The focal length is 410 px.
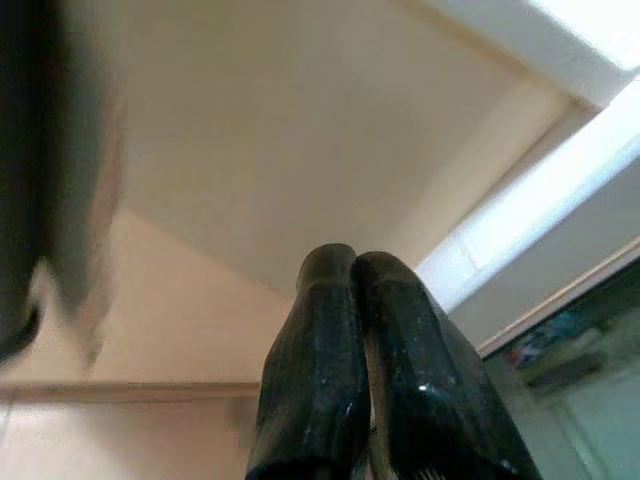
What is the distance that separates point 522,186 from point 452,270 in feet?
0.425

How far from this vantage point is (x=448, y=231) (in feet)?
1.652

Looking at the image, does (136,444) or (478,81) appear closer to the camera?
(478,81)

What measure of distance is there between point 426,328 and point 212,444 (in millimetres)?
891

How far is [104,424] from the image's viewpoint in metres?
0.784

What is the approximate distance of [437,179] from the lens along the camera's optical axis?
444 mm

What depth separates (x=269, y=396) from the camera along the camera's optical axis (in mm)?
59

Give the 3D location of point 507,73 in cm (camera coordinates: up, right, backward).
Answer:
(13.7, 16.3, -34.4)

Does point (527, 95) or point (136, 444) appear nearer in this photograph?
point (527, 95)

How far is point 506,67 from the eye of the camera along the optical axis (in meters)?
0.340

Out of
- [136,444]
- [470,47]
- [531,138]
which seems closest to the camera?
[470,47]

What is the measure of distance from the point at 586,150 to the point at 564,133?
0.026 metres

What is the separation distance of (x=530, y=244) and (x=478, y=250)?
0.184 ft

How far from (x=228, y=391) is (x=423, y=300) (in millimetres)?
877

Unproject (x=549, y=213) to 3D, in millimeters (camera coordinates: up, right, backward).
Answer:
(20, 230, -397)

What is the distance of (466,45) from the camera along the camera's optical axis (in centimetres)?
32.2

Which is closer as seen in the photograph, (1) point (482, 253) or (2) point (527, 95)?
(2) point (527, 95)

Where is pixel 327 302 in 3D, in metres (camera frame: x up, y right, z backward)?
(-0.011, 0.002, -0.066)

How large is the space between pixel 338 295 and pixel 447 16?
305 millimetres

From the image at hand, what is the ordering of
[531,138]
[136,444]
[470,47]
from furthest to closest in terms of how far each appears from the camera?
[136,444], [531,138], [470,47]

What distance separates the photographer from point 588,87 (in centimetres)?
35.3

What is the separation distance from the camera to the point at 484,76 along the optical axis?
34.7 cm

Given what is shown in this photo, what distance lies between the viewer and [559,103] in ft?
1.212
